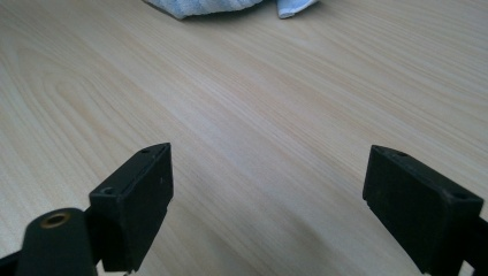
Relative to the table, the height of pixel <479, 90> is 0.0 centimetres.
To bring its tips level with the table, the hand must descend 3.0 centimetres.
